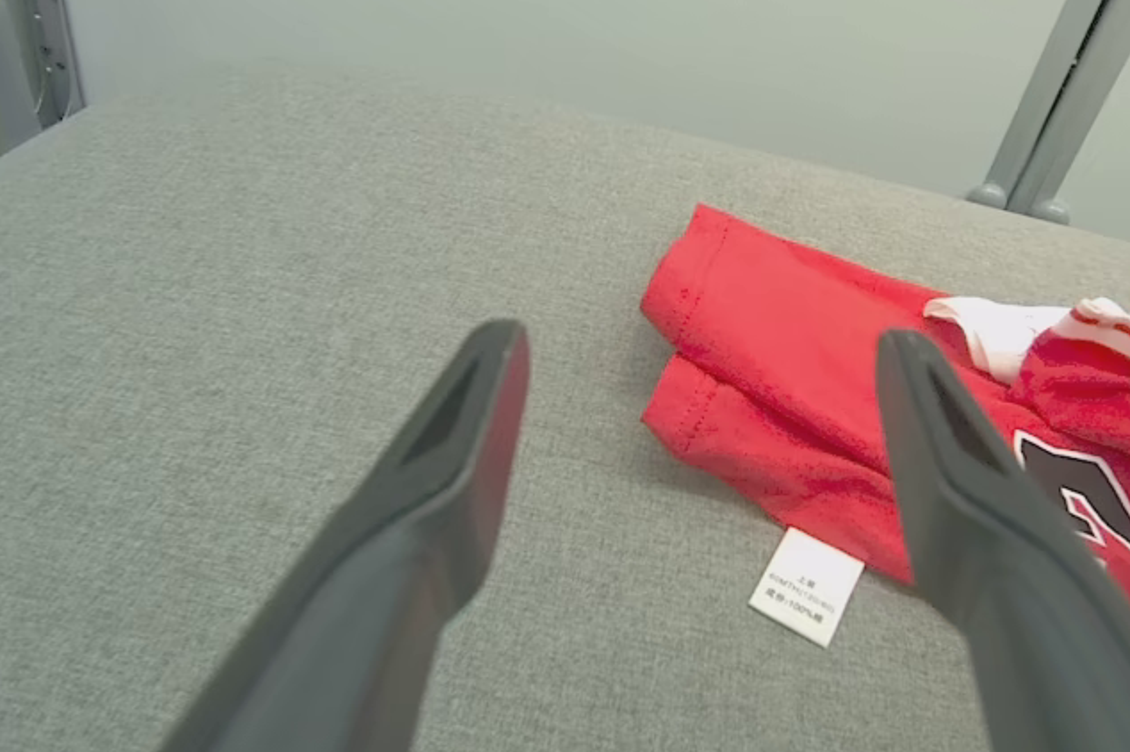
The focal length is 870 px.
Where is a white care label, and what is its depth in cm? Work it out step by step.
Location: (806, 583)
Edges: (787, 626), (829, 545)
Size in the image = sqrt((829 - 787)**2 + (626 - 545)**2) = 91 px
Actual size ~ 2.9 cm
Distance from the camera = focal length * actual size / size in the image = 870 * 2.9 / 91 = 27.7 cm
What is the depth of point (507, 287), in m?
0.35
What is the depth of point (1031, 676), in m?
0.07
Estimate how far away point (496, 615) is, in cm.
23.8
